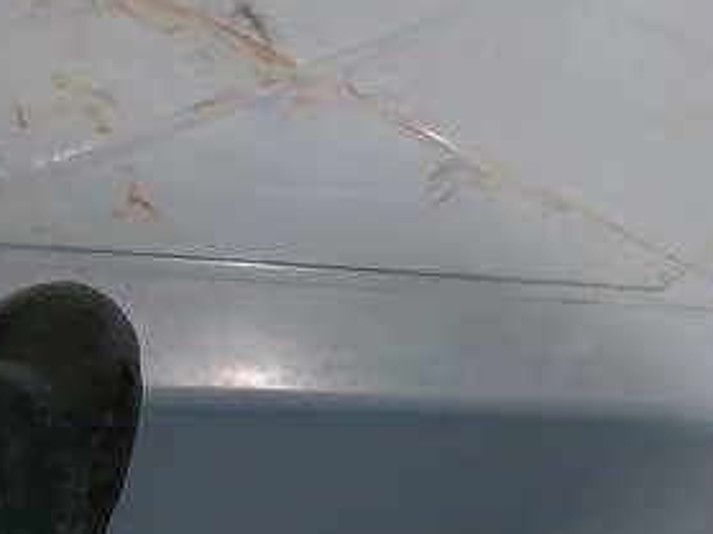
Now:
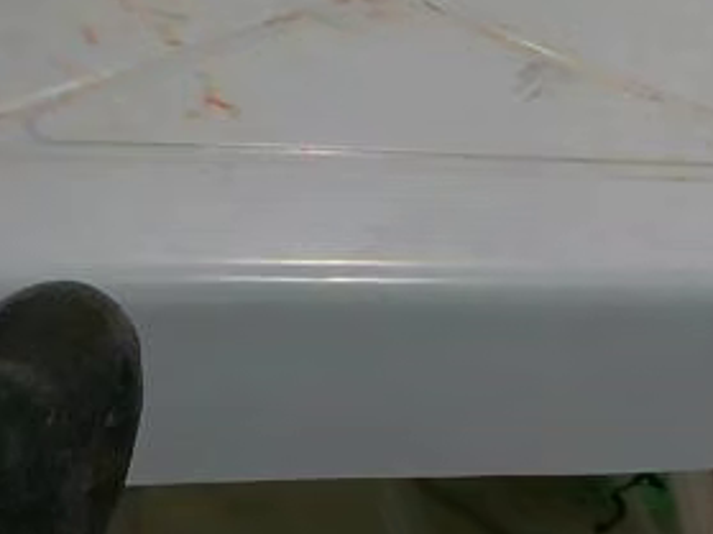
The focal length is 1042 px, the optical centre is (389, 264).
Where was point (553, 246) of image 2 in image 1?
[440, 373]
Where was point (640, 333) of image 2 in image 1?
[513, 457]
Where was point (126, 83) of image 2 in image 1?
[52, 175]
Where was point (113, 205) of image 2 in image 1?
hidden
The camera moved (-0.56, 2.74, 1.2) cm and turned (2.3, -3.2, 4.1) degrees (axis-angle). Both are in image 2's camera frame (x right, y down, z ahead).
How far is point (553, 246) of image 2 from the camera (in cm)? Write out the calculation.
In image 1: (440, 373)
Lens distortion: small
Without the rotation = (440, 373) rotated by (-2.3, 3.2, -4.1) degrees = (508, 410)
Parallax in y = 410 − 246 = 164 px
Pixels from centre = 410 − 264 = 146 px
Depth = (focal length × move down − pixels from centre × move ahead) / parallax = (1042 × 2.74 − 146 × 1.2) / 164 = (2855.08 − 175.2) / 164 = 2679.88 / 164 = 16.3 cm
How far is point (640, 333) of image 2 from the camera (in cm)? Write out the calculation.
In image 1: (513, 457)
Lens distortion: small
Without the rotation = (513, 457) rotated by (-2.3, 3.2, -4.1) degrees = (589, 491)
Parallax in y = 491 − 333 = 158 px
Pixels from centre = 491 − 264 = 227 px
Depth = (focal length × move down − pixels from centre × move ahead) / parallax = (1042 × 2.74 − 227 × 1.2) / 158 = (2855.08 − 272.4) / 158 = 2582.68 / 158 = 16.3 cm
